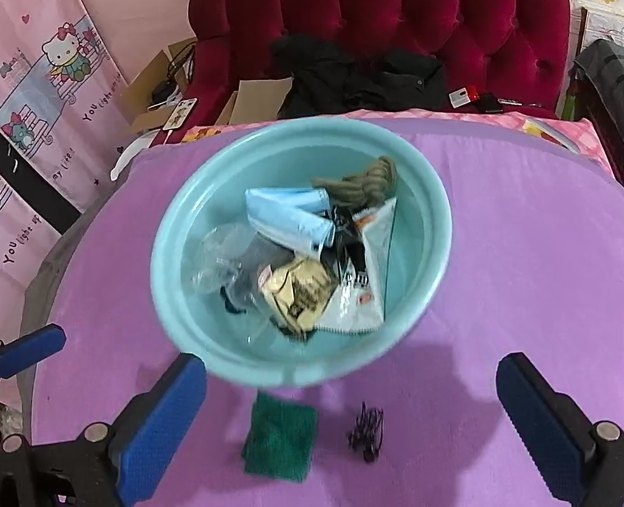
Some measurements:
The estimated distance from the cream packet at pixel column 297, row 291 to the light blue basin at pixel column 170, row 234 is 6 in.
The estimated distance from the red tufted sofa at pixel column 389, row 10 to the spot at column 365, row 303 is 38 in.
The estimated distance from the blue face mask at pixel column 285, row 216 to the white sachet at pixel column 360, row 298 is 4 in.
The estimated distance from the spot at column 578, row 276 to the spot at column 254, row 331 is 13 in.
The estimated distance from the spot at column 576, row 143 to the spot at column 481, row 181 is 8 in.
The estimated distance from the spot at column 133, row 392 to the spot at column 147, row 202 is 11 in.
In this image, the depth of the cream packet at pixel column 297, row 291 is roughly 13 in.
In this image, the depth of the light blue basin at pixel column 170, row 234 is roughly 13 in.
